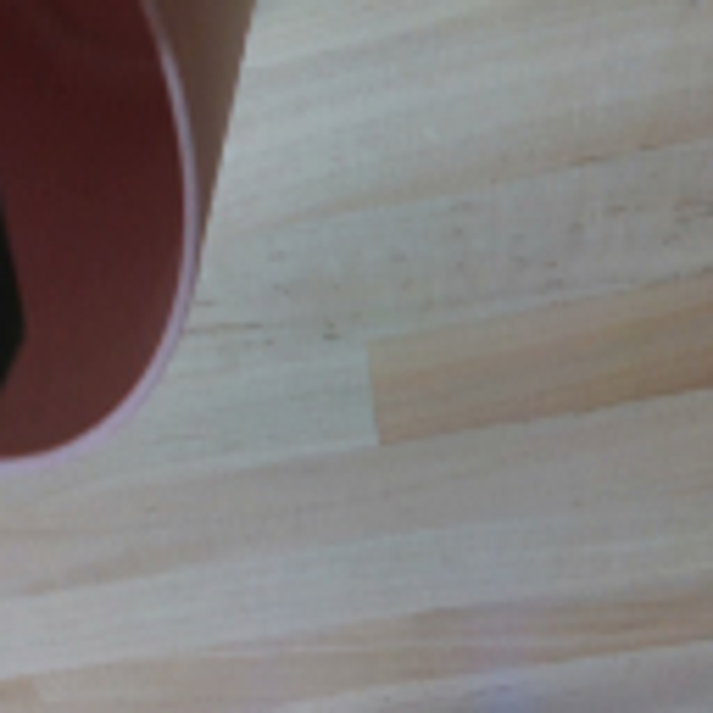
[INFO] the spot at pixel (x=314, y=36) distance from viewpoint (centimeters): 19.7
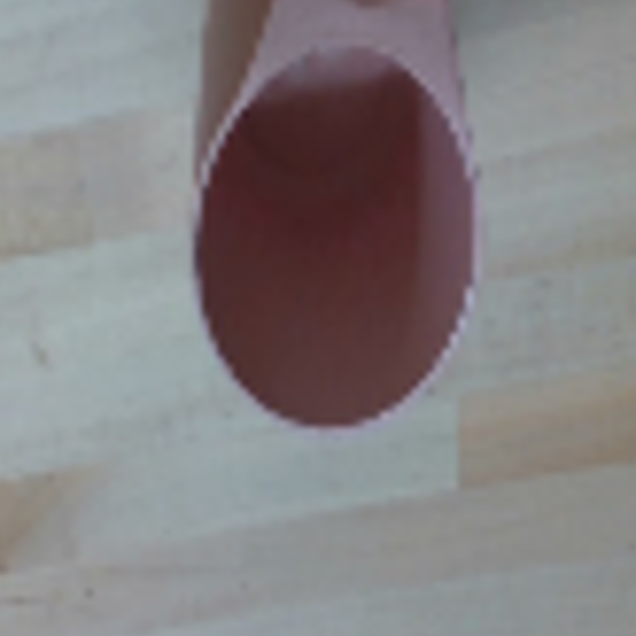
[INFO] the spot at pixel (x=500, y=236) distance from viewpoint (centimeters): 38.0
